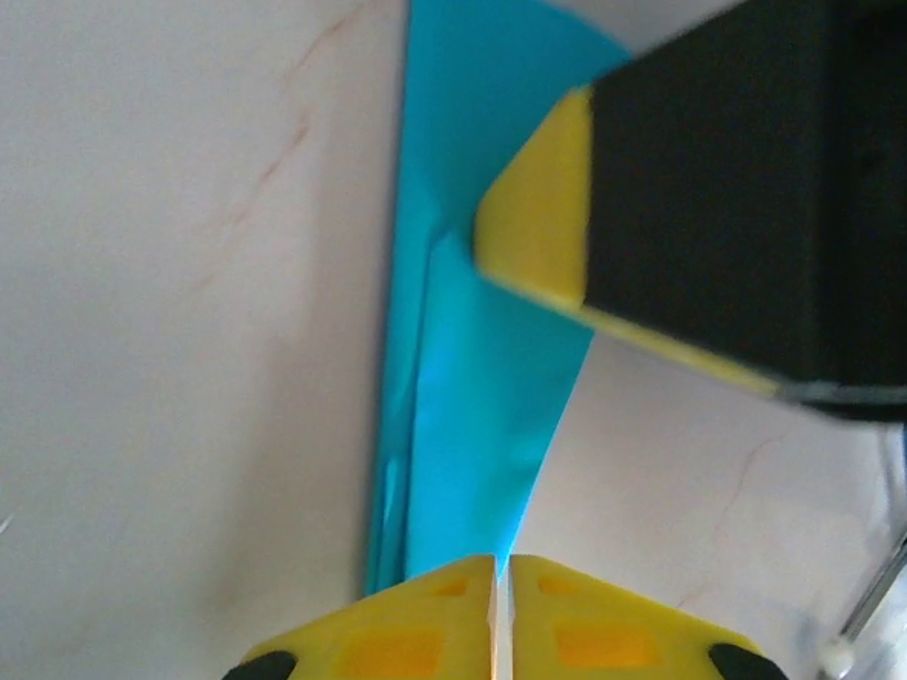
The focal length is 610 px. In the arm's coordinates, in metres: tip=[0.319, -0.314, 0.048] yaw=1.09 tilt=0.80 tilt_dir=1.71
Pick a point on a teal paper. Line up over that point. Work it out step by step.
Teal paper: at (482, 366)
Where the gripper would land: (403, 540)
Error right in the picture ≈ 0.019 m
Error up in the picture ≈ 0.033 m
Picture right, in the arm's axes = (cos(yaw), sin(yaw)) = (cos(1.09), sin(1.09)) = (0.462, 0.887)
Picture up, in the arm's axes = (-sin(yaw), cos(yaw)) = (-0.887, 0.462)
Move = error right × picture right + error up × picture up = 0.019 × (0.462, 0.887) + 0.033 × (-0.887, 0.462) = (-0.020, 0.032) m
Target = tip + move = (0.319, -0.314) + (-0.020, 0.032) = (0.299, -0.282) m
Length of the move = √((-0.020)² + 0.032²) = 0.038 m
Already lined up (within 0.02 m)? 0.038 ≥ 0.02, so no
